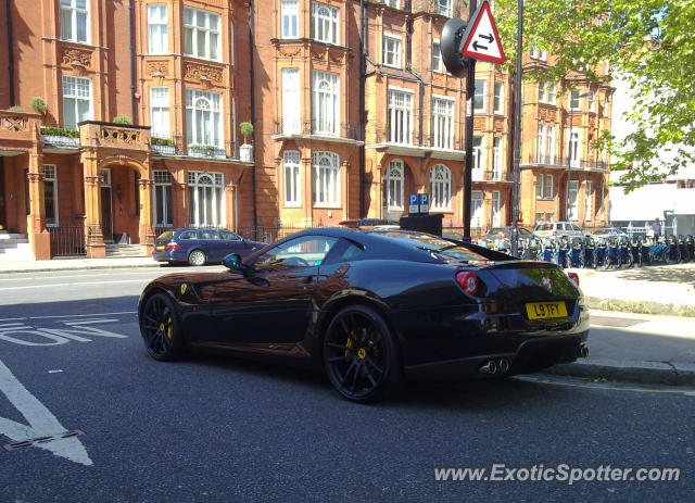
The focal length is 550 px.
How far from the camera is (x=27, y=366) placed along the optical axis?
5.53 meters

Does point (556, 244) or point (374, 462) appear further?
point (556, 244)

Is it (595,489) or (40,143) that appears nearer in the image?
(595,489)

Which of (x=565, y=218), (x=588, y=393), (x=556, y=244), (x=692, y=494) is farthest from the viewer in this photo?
(x=565, y=218)

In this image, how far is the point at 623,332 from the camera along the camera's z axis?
22.7ft

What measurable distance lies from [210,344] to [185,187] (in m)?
21.9

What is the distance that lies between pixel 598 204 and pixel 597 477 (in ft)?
158

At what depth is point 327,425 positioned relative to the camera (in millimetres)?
3896

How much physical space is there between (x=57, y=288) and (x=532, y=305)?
11854mm

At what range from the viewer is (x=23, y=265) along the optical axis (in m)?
19.5

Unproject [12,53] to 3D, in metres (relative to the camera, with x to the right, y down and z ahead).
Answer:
(-13.72, -8.10, 22.67)

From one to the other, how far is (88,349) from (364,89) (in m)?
28.2

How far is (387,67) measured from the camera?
108 ft

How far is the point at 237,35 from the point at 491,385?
27.1m

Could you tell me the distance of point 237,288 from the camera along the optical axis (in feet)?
17.3

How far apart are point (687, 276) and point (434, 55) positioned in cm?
2450

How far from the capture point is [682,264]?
19.8 m

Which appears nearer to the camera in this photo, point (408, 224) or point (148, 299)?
point (148, 299)

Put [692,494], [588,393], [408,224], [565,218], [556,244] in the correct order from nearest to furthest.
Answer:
[692,494], [588,393], [408,224], [556,244], [565,218]

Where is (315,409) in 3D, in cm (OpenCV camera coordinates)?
(-25, 121, 425)

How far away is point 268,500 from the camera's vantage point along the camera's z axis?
2814 mm

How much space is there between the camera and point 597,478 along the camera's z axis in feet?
10.1

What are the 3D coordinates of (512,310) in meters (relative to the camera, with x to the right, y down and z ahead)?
(1.19, 0.43, 4.01)
